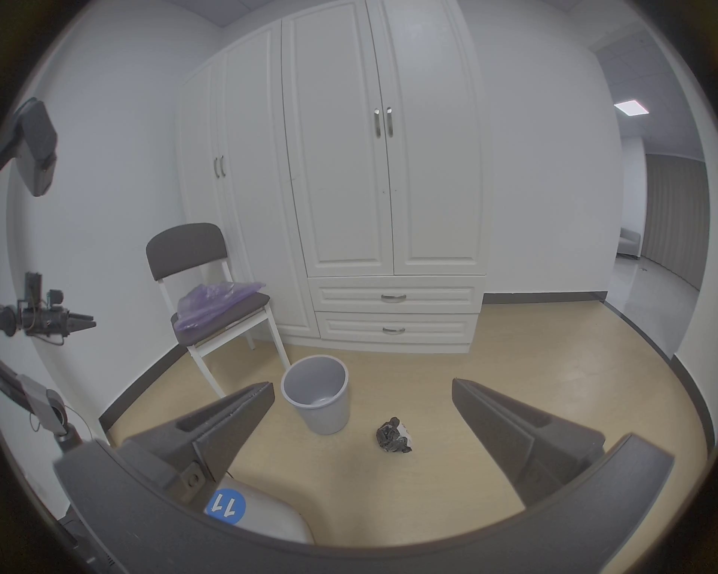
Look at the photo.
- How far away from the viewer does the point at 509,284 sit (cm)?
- Roughly 125 centimetres
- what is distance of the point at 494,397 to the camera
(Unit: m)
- Roughly 0.06 metres
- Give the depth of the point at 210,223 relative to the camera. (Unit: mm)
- Roughly 799 millimetres
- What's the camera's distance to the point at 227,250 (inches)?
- Roughly 37 inches
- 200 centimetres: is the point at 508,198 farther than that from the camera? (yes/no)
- No
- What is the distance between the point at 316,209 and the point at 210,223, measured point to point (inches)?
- Roughly 23 inches
